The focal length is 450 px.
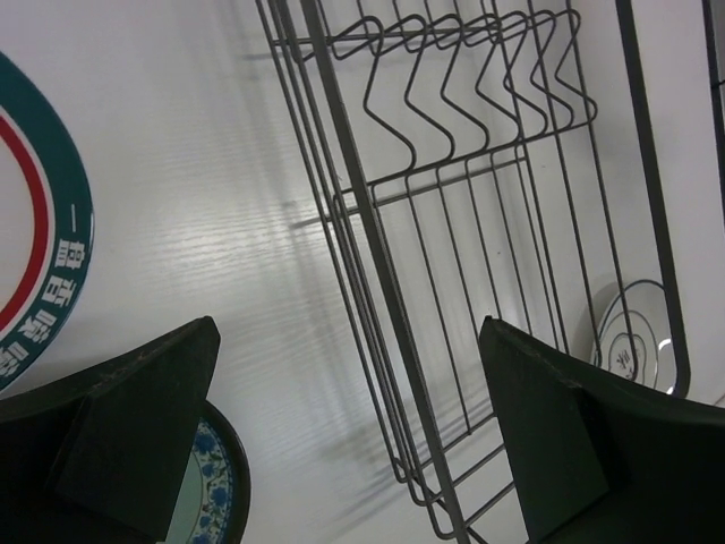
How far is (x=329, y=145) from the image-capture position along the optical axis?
30.4cm

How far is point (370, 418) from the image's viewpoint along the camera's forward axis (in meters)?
0.32

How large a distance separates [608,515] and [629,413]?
1.9cm

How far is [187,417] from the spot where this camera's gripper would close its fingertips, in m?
0.06

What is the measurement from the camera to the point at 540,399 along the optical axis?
0.10 metres

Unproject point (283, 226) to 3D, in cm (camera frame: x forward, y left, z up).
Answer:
(28.8, 5.4, 3.0)

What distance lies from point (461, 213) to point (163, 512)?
0.31 metres

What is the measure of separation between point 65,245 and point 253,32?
6.67 inches

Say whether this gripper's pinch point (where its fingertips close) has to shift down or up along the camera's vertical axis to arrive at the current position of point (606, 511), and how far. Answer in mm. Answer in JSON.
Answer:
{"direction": "down", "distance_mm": 21}

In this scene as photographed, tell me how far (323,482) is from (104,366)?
0.24 metres

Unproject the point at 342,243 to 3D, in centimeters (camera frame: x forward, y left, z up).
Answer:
(30.4, 1.6, 2.0)

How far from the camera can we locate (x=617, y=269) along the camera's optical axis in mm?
483

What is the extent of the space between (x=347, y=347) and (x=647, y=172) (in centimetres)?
25.7

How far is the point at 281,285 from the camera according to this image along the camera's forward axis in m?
0.29

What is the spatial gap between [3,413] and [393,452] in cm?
29.4

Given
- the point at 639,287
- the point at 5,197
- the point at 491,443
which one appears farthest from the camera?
the point at 639,287

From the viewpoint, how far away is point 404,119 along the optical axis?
1.113ft

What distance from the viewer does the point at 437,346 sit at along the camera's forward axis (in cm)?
35.5

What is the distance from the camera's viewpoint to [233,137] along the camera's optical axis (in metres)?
0.27

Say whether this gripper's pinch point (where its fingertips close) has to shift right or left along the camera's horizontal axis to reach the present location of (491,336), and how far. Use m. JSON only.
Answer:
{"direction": "right", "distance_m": 0.045}

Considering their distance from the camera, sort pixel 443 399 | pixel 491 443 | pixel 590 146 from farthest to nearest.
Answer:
1. pixel 590 146
2. pixel 491 443
3. pixel 443 399

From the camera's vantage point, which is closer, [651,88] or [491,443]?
[491,443]

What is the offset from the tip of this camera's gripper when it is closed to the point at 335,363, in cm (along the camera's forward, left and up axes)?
(15.8, 1.5, -4.4)

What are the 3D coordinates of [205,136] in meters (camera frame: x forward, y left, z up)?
(0.262, 0.095, 0.080)

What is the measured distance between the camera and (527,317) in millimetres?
411

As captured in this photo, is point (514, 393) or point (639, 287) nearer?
point (514, 393)

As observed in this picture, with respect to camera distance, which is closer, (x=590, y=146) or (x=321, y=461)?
(x=321, y=461)
